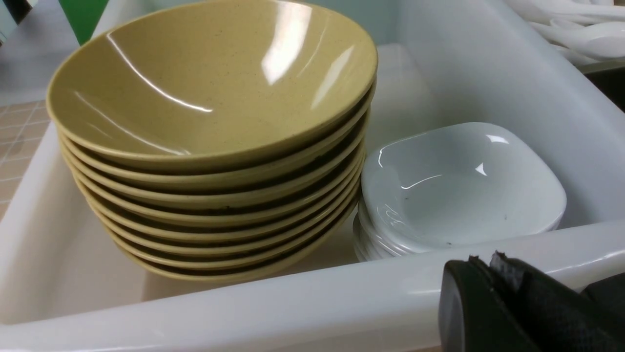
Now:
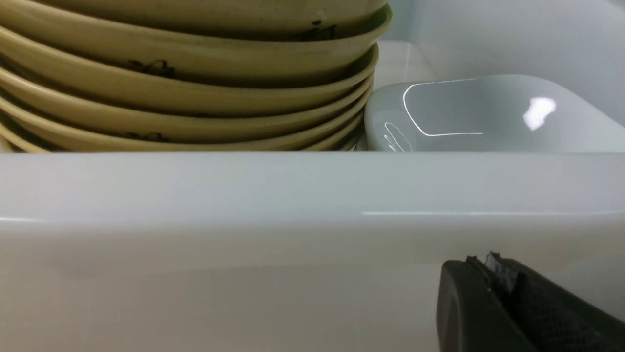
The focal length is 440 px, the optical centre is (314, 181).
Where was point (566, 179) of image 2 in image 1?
hidden
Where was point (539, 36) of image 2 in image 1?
[497, 68]
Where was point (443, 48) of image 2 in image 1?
[428, 56]
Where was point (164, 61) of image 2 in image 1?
[227, 206]
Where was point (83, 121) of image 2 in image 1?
[182, 241]
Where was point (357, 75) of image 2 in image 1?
[349, 167]
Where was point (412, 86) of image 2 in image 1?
[395, 143]
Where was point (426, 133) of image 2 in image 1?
[405, 187]
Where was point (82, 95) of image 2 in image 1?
[179, 228]
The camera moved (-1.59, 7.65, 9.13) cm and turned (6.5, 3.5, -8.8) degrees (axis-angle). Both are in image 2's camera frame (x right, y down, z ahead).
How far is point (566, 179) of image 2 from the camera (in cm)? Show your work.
Match in image 1: hidden, so can't triangulate
Estimated depth ≈ 12.1 cm
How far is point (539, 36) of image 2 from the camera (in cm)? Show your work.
Match in image 1: (497, 68)
Lens distortion: small
With the camera's turn undone = (497, 68) rotated by (-6.5, -3.5, 8.8) degrees = (474, 148)
Disparity in y = 148 − 36 = 112 px
Pixels from centre = 148 − 181 = -33 px
Depth = (focal length × move down − pixels from centre × move ahead) ÷ disparity = (440 × 7.65 − (-33) × 9.13) ÷ 112 = (3366 − (-301.29)) ÷ 112 = 3667.29 ÷ 112 = 32.7 cm
